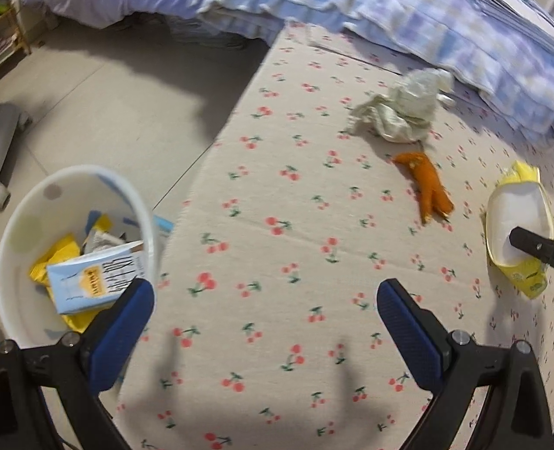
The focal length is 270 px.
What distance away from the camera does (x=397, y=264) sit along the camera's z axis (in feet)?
0.62

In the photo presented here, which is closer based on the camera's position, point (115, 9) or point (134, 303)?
point (134, 303)

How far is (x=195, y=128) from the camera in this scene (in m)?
0.59

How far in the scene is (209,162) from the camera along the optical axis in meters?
0.20

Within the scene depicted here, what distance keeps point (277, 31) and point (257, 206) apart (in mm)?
385

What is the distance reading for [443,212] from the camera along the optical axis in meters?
0.20

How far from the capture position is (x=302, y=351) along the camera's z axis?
0.523ft

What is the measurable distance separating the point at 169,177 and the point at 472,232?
1.795ft

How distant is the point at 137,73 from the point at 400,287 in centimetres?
88.9

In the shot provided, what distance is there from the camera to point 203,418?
13.3 centimetres

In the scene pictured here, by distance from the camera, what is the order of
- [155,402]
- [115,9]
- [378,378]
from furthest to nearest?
1. [115,9]
2. [378,378]
3. [155,402]

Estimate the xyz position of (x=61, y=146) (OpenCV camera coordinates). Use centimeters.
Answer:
(-58.8, -20.5, 53.1)

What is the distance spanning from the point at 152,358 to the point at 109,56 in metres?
1.02

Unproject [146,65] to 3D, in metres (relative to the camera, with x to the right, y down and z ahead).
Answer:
(-0.417, -0.510, 0.673)

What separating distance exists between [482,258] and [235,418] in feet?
0.82

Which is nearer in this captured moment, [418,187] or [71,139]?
[418,187]

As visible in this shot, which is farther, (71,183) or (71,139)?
(71,139)

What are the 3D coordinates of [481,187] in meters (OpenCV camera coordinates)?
(0.232, -0.037, 0.236)

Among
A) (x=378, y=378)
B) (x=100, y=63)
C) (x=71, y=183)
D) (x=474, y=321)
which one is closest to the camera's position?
(x=378, y=378)

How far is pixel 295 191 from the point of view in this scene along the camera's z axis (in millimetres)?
202

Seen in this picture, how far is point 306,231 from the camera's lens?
0.19 meters

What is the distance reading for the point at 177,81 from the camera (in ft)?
2.14

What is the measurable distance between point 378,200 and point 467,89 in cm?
26.9
